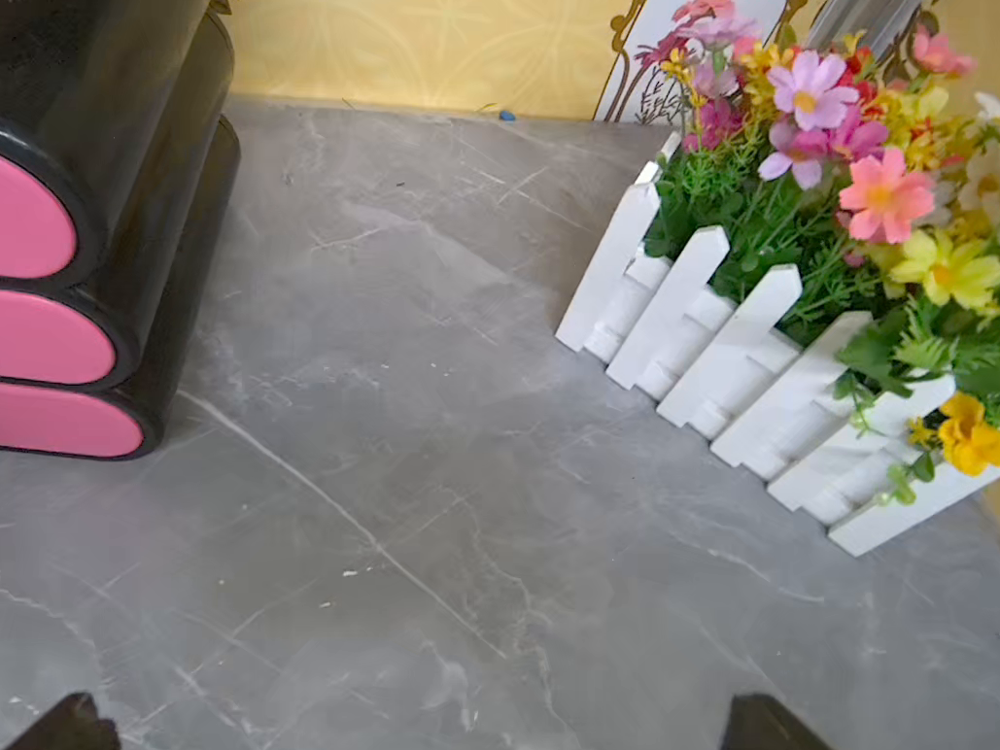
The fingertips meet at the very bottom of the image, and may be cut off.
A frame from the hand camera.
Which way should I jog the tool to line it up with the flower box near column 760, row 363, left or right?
right
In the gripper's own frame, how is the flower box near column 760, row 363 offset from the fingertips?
right 17.7 cm, down 6.5 cm, forward 23.6 cm
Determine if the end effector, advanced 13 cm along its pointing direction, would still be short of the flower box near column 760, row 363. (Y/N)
Y
